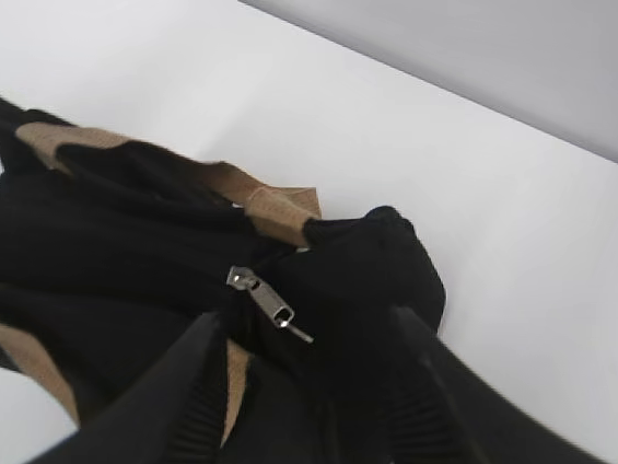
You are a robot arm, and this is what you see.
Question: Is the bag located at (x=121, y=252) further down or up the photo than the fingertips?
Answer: up

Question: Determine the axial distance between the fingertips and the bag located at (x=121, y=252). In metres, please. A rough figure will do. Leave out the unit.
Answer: 0.11

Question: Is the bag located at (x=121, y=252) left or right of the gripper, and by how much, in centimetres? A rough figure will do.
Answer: left 8

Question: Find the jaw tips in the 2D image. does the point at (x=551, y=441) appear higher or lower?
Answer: lower

